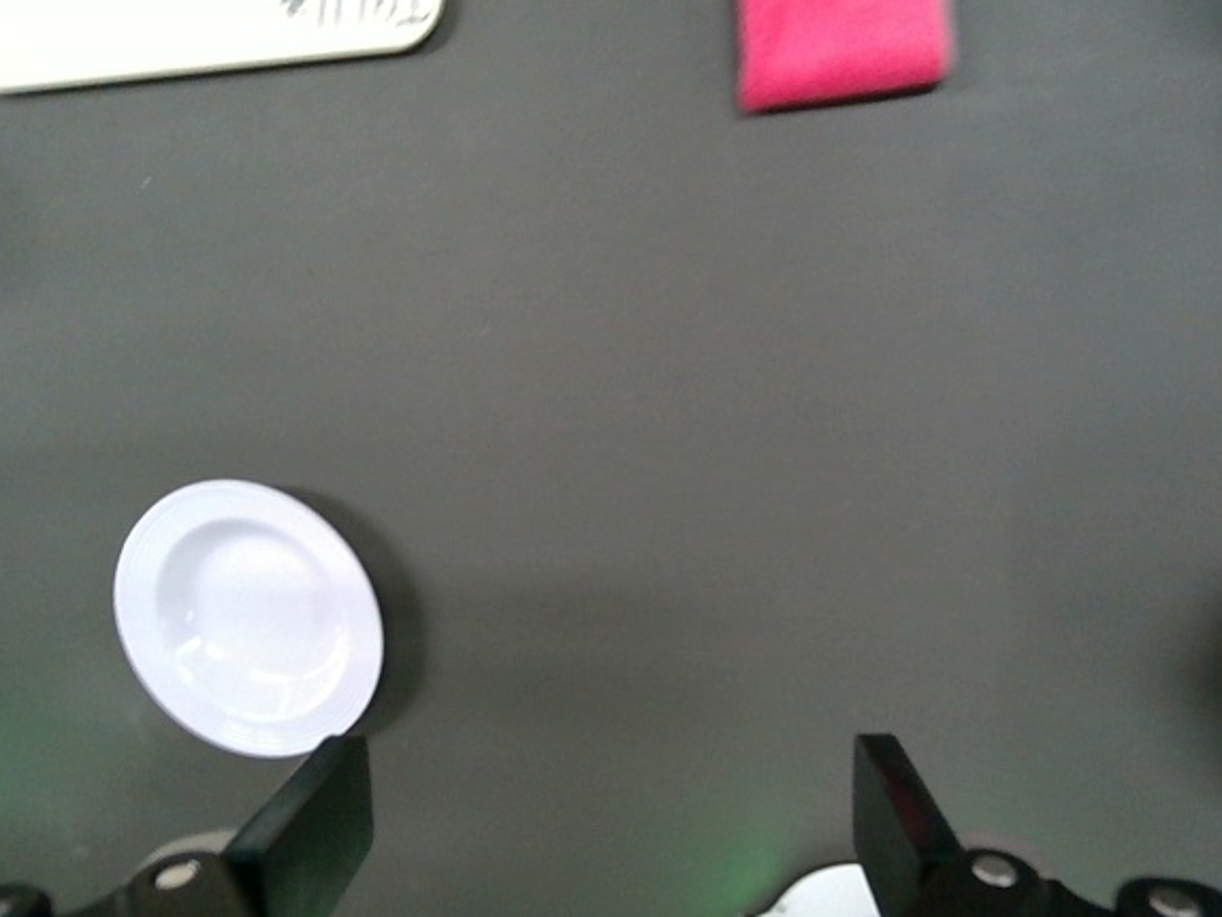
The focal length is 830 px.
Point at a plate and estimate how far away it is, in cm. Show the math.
Location: (244, 598)
Opposite edges: (145, 516), (353, 724)
Span in pixels = sqrt((353 - 145)**2 + (724 - 516)**2) = 294 px
Real span ~ 22.1 cm
Depth = focal length * real span / span in pixels = 830 * 22.1 / 294 = 62.4 cm
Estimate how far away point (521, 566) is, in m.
0.61
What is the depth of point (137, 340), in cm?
62.1
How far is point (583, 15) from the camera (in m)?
0.52
